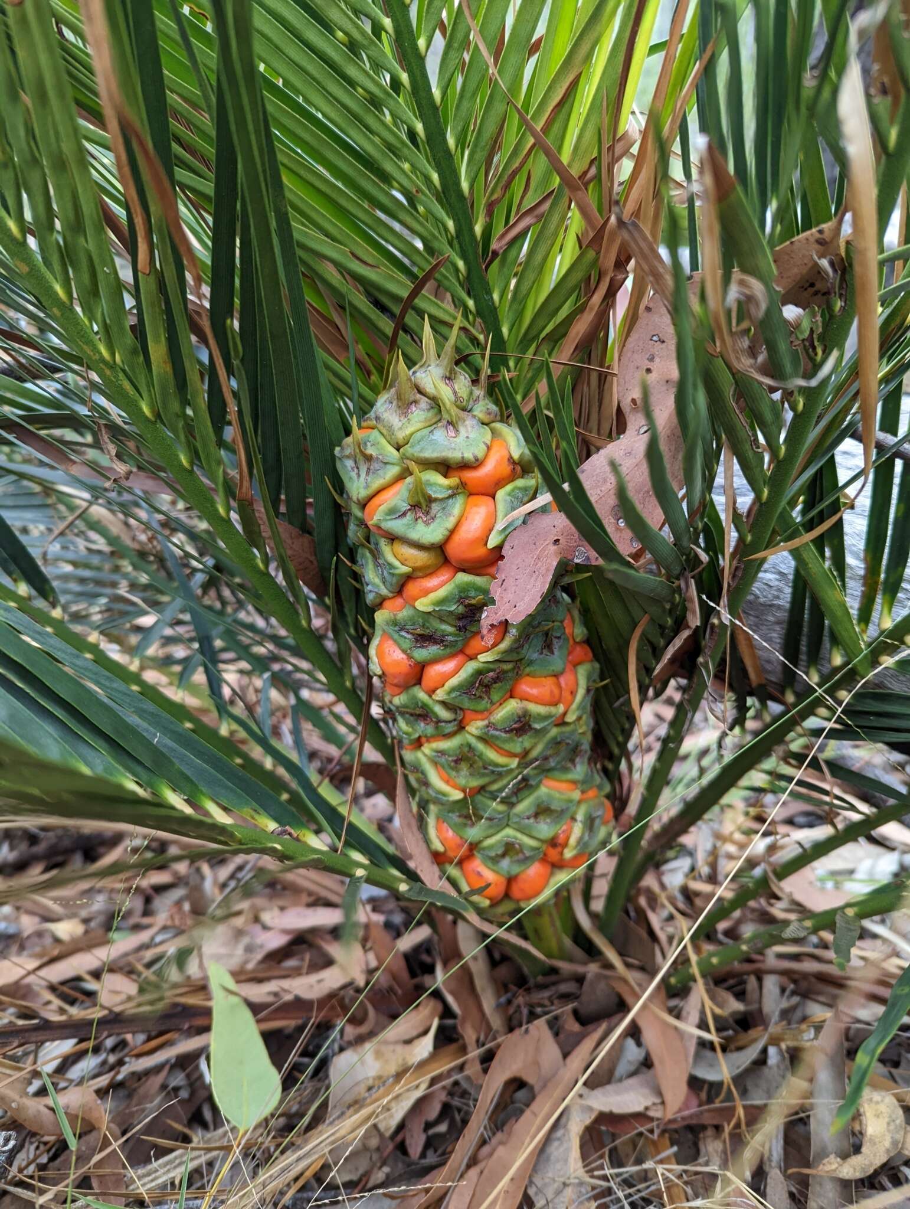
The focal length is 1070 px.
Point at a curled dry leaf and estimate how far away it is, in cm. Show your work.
Position in the image: (599, 476)
Opposite edges: (491, 626), (672, 319)
Size in pixels = √((672 - 491)² + (626 - 319)²) = 356 px
Real size ≈ 13.0 cm
Distance = focal length · real size / size in pixels = 1070 · 13.0 / 356 = 39.1 cm
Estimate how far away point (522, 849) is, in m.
0.495
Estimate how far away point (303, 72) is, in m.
0.411
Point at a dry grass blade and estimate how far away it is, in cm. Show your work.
Position in the image: (863, 247)
Opposite edges: (852, 55), (867, 475)
Size in pixels = √((867 - 852)² + (475 - 55)²) = 420 px
Real size ≈ 11.9 cm
Distance = focal length · real size / size in pixels = 1070 · 11.9 / 420 = 30.3 cm
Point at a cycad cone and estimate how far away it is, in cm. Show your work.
Position in the image: (439, 652)
Opposite edges: (400, 362), (531, 898)
Size in pixels = √((531 - 400)² + (898 - 362)²) = 552 px
Real size ≈ 22.4 cm
Distance = focal length · real size / size in pixels = 1070 · 22.4 / 552 = 43.4 cm
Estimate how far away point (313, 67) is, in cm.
41.0
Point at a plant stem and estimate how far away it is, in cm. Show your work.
Position in the image: (732, 611)
Opposite edges: (607, 930), (848, 277)
Size in pixels = √((848 - 607)² + (930 - 277)²) = 696 px
Real size ≈ 26.8 cm
Distance = focal length · real size / size in pixels = 1070 · 26.8 / 696 = 41.2 cm
